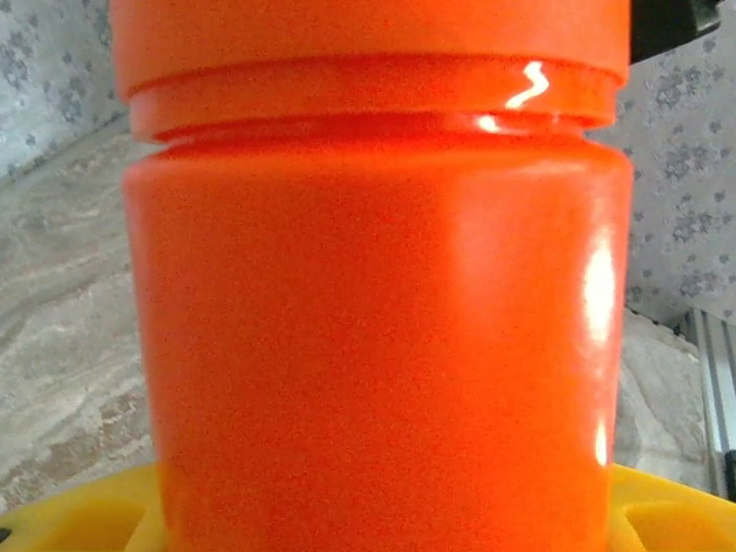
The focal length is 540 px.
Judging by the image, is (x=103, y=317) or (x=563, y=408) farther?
(x=103, y=317)

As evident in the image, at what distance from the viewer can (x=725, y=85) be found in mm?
534

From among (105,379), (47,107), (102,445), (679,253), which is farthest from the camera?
(679,253)

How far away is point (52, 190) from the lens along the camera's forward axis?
1.674ft

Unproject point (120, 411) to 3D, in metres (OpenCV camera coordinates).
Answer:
(-0.180, 0.098, 0.393)

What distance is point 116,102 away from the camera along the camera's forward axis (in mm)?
619

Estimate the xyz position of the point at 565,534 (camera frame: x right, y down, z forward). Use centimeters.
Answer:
(2.0, 2.6, 5.4)

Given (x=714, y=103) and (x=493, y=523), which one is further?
(x=714, y=103)

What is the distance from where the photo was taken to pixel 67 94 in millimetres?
543

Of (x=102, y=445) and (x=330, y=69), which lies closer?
(x=330, y=69)

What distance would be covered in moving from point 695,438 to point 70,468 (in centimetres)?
56.6

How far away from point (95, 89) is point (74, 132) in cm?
5.0

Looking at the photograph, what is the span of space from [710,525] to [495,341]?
0.135 feet

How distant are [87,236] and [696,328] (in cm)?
70.1

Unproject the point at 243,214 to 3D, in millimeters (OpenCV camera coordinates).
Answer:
(-11, -5, 46)

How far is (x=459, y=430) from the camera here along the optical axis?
0.048 metres

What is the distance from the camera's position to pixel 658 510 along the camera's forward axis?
6.7 centimetres

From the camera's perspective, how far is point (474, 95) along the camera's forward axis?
4.6 cm

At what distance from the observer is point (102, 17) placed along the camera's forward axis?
538 millimetres

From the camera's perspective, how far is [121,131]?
0.601m

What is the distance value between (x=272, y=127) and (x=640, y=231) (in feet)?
2.308

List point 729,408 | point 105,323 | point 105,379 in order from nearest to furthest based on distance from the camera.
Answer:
1. point 105,379
2. point 105,323
3. point 729,408
